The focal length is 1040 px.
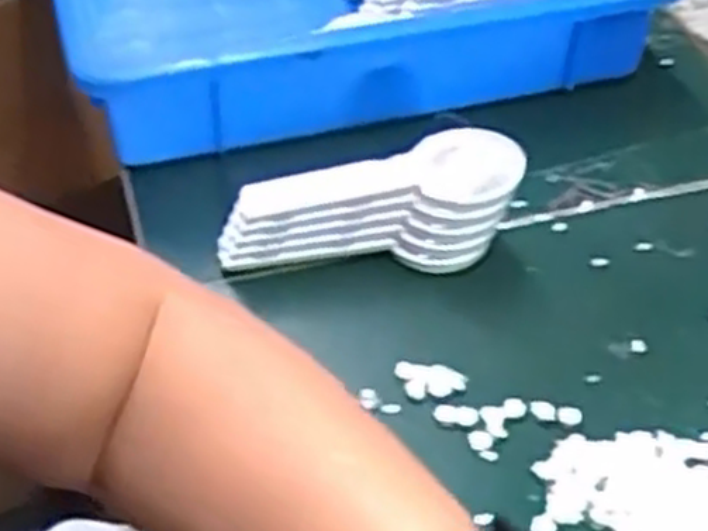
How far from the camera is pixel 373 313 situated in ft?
1.739

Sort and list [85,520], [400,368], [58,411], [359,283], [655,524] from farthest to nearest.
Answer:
[85,520] → [359,283] → [400,368] → [655,524] → [58,411]

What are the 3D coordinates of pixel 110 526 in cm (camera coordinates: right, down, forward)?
(-14.1, 15.1, 61.1)

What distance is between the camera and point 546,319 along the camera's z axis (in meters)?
0.538

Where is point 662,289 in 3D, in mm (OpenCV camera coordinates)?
(165, 13, 557)

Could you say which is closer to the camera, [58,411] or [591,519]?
[58,411]

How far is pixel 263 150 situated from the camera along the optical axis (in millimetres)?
635

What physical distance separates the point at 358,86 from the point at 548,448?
255 mm

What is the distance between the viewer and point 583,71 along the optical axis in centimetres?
64.8

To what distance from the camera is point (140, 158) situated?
1.952 ft

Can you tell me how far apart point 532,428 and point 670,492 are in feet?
0.217

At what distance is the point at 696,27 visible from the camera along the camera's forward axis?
0.743 metres

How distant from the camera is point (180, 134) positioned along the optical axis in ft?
1.935

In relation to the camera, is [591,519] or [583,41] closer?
[591,519]

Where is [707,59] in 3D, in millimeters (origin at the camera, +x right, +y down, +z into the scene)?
(243, -141, 711)

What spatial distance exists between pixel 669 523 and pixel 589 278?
15.6cm

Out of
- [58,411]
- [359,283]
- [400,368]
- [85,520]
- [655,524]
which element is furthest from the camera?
[85,520]

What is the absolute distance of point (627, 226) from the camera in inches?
23.29

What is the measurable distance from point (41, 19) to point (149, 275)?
102.4 centimetres

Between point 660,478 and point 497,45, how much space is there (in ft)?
0.899

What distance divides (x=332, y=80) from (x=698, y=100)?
0.807 feet

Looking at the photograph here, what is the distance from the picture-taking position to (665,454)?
470 mm

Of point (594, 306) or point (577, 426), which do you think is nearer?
point (577, 426)
